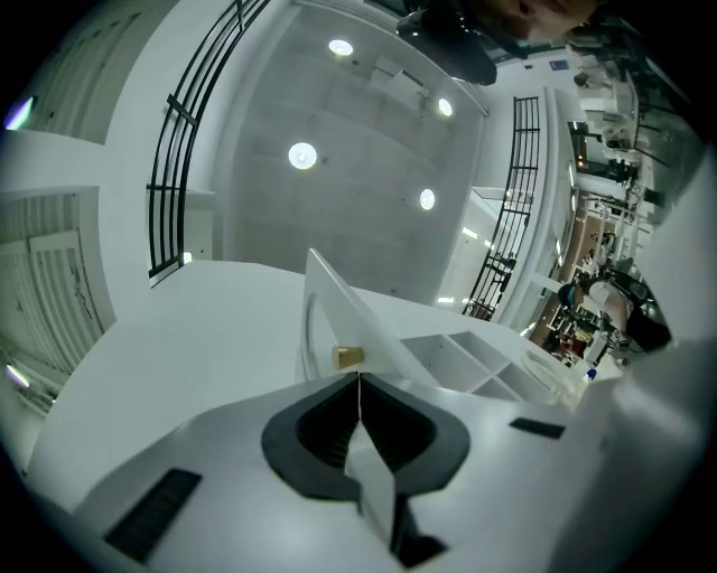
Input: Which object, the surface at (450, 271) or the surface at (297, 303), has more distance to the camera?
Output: The surface at (450, 271)
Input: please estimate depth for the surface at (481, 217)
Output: 5.03 m
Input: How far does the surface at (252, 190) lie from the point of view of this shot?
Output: 3.14 m
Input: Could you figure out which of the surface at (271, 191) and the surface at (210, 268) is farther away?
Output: The surface at (271, 191)
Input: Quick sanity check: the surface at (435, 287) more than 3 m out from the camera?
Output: Yes
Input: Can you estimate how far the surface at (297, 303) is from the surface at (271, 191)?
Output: 3.45 m
